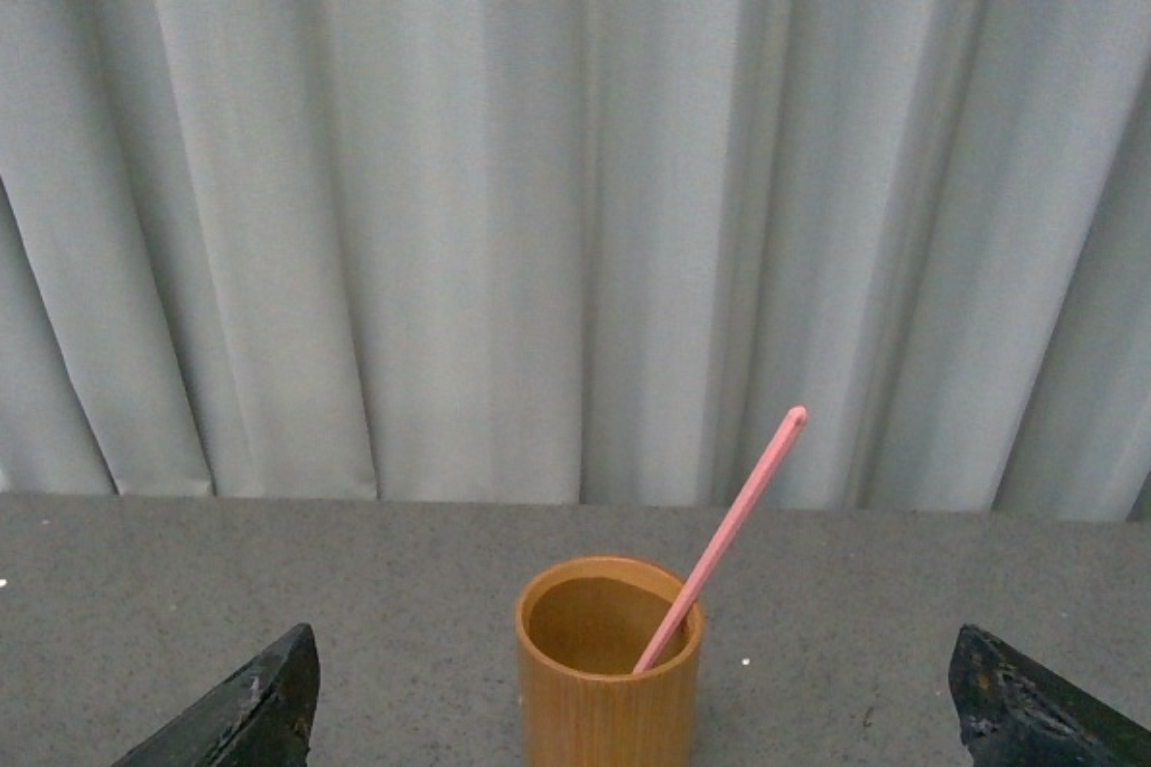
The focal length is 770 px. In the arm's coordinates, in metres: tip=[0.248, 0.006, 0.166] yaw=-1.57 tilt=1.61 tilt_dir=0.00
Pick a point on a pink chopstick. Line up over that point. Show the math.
Pink chopstick: pixel (794, 420)
Going straight down, the gripper lands: below the image
Error right in the image ≈ 0.081 m
Error up in the image ≈ 0.191 m
Image right, in the arm's axes = (cos(yaw), sin(yaw)) = (cos(-1.57), sin(-1.57)) = (0.001, -1.000)
Image up, in the arm's axes = (-sin(yaw), cos(yaw)) = (1.000, 0.001)
Move = error right × image right + error up × image up = 0.081 × (0.001, -1.000) + 0.191 × (1.000, 0.001) = (0.191, -0.081) m
New position = tip + move = (0.248, 0.006) + (0.191, -0.081) = (0.439, -0.075) m
Distance to move = √(0.191² + (-0.081)²) = 0.207 m
Lined up before the move (within 0.02 m)? 0.207 ≥ 0.02, so no
